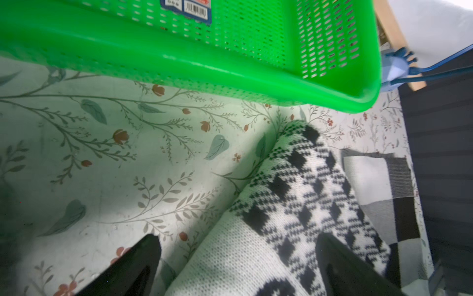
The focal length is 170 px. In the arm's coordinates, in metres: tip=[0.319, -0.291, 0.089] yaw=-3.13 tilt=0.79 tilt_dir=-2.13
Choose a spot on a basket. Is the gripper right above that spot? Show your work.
Basket: pixel (284, 52)
Going straight down, the gripper lands at: (197, 214)
Gap right in the picture: about 0.119 m
Gap up in the picture: about 0.204 m
Picture right, in the arm's axes = (cos(yaw), sin(yaw)) = (cos(-3.13), sin(-3.13)) = (-1.000, -0.012)
Picture up, in the arm's axes = (-sin(yaw), cos(yaw)) = (0.012, -1.000)
Move = gap right * picture right + gap up * picture up = 0.119 * (-1.000, -0.012) + 0.204 * (0.012, -1.000) = (-0.117, -0.205) m
New position = tip + move = (0.319, -0.291) + (-0.117, -0.205) = (0.202, -0.496) m
Length of the move = sqrt((-0.117)^2 + (-0.205)^2) = 0.236 m
Lined up (within 0.02 m)? 0.236 >= 0.02, so no
